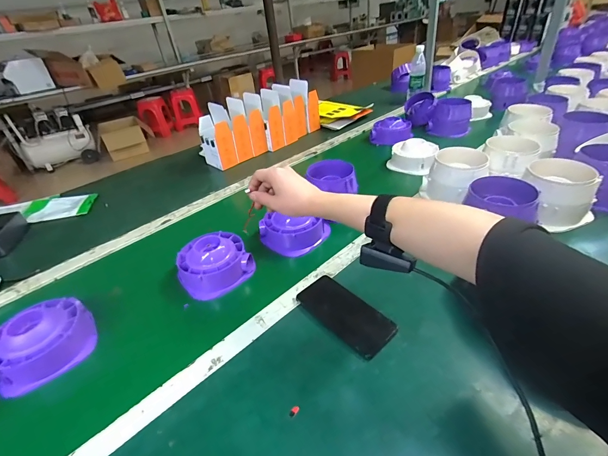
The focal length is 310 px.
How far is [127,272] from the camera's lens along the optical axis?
2.391 feet

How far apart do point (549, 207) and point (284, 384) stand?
0.587 meters

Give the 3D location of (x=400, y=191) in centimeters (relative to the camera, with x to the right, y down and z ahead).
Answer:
(28.3, -10.6, 92.0)

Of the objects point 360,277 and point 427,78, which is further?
point 427,78

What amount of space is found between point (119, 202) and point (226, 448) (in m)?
0.748

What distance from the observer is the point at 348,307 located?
0.498m

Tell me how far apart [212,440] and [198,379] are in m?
0.085

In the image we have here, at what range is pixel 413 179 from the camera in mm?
887

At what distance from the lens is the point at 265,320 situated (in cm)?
50.9

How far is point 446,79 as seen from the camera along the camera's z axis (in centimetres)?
141.6

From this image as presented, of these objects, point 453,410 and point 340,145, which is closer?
point 453,410

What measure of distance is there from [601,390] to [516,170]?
0.553m

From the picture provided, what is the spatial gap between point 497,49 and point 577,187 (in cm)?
165.2

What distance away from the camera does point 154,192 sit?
0.926 metres

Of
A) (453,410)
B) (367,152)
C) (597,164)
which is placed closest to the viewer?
(453,410)

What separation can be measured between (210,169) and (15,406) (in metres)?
0.711

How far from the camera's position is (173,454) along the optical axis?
0.369 metres

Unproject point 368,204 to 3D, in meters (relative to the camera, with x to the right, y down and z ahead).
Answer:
(0.081, -0.029, 0.389)

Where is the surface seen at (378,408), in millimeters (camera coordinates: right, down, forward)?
(93, 224, 388)

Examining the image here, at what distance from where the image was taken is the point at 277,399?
0.408 m

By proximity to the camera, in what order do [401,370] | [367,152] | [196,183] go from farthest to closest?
[367,152] → [196,183] → [401,370]

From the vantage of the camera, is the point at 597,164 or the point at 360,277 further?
the point at 597,164

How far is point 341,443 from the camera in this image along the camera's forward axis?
0.360 m
